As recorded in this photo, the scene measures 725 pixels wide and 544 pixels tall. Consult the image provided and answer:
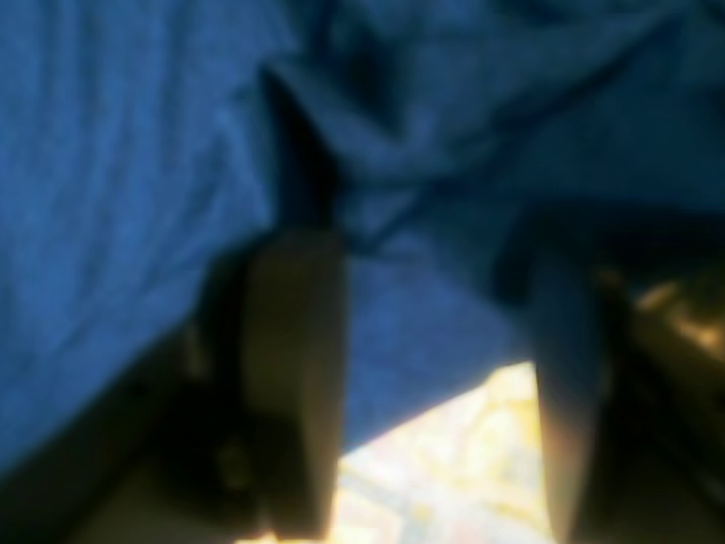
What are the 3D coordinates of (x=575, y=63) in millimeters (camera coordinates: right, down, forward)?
(41, -40, 142)

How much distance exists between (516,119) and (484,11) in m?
0.037

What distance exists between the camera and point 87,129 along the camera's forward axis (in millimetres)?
260

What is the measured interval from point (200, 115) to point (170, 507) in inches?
6.56

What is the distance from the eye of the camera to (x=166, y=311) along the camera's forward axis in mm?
243

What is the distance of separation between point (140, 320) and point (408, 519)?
11.3 centimetres

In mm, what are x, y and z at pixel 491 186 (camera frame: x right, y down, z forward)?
(27, -17, 152)

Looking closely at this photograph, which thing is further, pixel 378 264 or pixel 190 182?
pixel 190 182

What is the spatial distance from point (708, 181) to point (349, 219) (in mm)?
78

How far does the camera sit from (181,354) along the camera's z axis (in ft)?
0.295

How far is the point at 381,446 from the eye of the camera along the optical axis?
0.201 m

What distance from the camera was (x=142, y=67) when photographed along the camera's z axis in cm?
24.3

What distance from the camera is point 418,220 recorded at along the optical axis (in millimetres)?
161

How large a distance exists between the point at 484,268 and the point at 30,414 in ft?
0.694

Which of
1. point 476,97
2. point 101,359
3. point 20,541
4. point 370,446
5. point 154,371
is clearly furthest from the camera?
point 101,359

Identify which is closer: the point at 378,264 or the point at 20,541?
the point at 20,541

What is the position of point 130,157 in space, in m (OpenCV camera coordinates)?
(-0.075, -0.037, 0.249)

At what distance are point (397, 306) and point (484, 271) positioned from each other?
3.1 centimetres

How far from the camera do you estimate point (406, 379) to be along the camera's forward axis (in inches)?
7.48

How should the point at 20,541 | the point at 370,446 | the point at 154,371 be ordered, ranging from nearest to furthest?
the point at 20,541 → the point at 154,371 → the point at 370,446

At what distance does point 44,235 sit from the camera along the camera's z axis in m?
0.278

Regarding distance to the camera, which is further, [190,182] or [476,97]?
[190,182]

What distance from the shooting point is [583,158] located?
0.463ft
